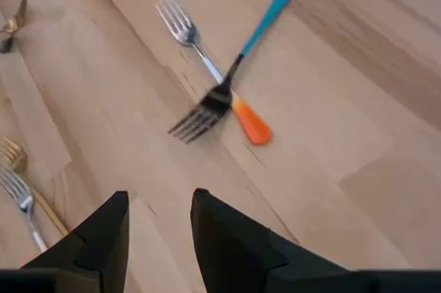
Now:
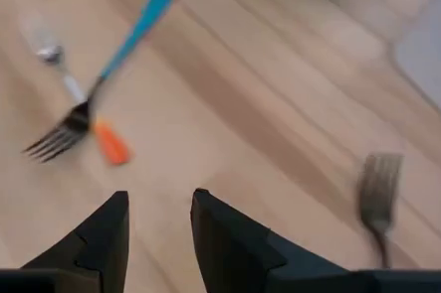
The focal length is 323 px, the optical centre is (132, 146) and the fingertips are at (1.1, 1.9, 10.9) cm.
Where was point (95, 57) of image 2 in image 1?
[233, 33]
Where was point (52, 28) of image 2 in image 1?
[186, 8]
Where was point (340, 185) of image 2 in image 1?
out of view
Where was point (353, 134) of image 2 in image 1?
out of view
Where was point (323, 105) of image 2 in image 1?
out of view
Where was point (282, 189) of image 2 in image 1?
out of view
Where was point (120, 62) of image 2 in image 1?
[261, 36]
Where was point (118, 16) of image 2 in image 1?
out of view
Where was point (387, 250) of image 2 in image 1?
out of view
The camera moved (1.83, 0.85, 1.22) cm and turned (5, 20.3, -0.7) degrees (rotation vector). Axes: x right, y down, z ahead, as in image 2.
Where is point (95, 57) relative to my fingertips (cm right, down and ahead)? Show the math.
Match in image 1: (233, 33)
Lens distortion: small
With the camera's turn undone = (233, 33) rotated by (-5, -20.3, 0.7) degrees = (115, 69)
Disparity in x = 115 - 95 = 20 px
Pixels from centre = 115 - 132 = -17 px
Depth = (focal length * move right - pixels from centre * move ahead) / disparity = (323 * 1.83 - (-17) * 1.22) / 20 = (591.09 - (-20.74)) / 20 = 611.83 / 20 = 30.6 cm
Right of the camera = (x - centre x) * depth / focal length = (95 - 132) * 30.6 / 323 = -3.5 cm
Down from the camera = (y - centre y) * depth / focal length = (57 - 146) * 30.6 / 323 = -8.4 cm
Offset = (right, down, depth) - fingertips = (-3.5, -8.4, 30.6) - (1.1, 1.9, 10.9) = (-4.6, -10.3, 19.7) cm
If I closed now, would that point be between the fingertips? no
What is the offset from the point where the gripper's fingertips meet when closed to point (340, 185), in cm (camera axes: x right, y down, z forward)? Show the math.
Match in image 1: out of view, so can't triangulate
Depth: about 23.4 cm
Right of the camera: about 15.3 cm
Down from the camera: about 2.8 cm
Offset = (right, down, depth) - fingertips = (15.3, 2.8, 23.4) - (1.1, 1.9, 10.9) = (14.2, 0.9, 12.5) cm
If I closed now, would that point be between the fingertips? no
